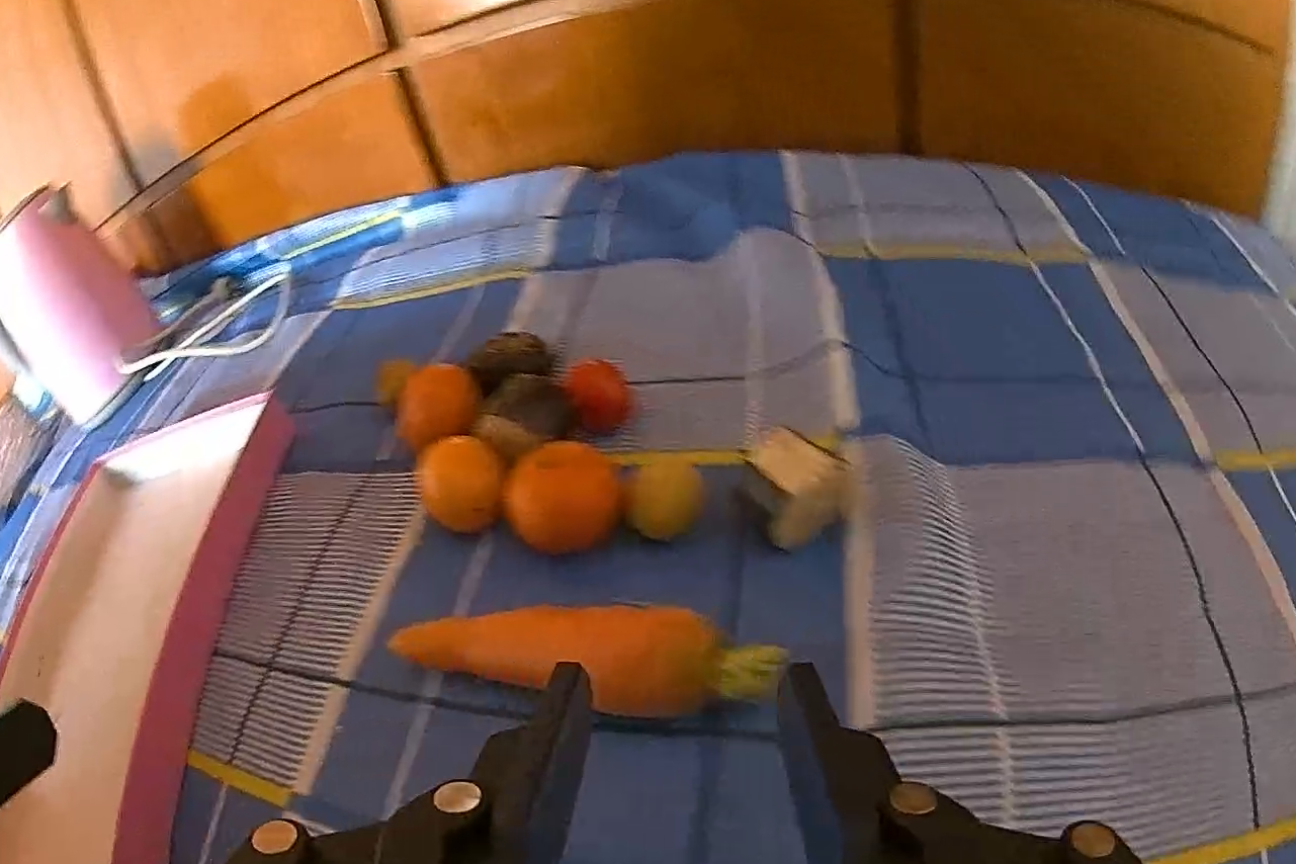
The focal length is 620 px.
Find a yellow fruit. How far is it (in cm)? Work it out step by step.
Pixel: (664, 499)
Edge pixels: (665, 455), (665, 541)
Apparent size = 541 − 455 = 86 px
Physical size ≈ 2.8 cm
Distance from the camera = focal length × physical size ÷ apparent size = 620 × 2.8 ÷ 86 = 20.2 cm
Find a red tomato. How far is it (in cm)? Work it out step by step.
Pixel: (599, 395)
Edge pixels: (585, 359), (615, 431)
Apparent size = √((615 − 585)² + (431 − 359)²) = 78 px
Physical size ≈ 3.1 cm
Distance from the camera = focal length × physical size ÷ apparent size = 620 × 3.1 ÷ 78 = 24.6 cm
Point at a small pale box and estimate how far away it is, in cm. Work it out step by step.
Pixel: (796, 495)
Edge pixels: (774, 427), (823, 530)
Apparent size = √((823 − 774)² + (530 − 427)²) = 114 px
Physical size ≈ 3.6 cm
Distance from the camera = focal length × physical size ÷ apparent size = 620 × 3.6 ÷ 114 = 19.6 cm
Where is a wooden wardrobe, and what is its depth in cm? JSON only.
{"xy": [696, 10], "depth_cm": 33.4}
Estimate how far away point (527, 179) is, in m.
0.410
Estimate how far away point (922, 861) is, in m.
0.064
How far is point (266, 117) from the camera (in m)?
0.385
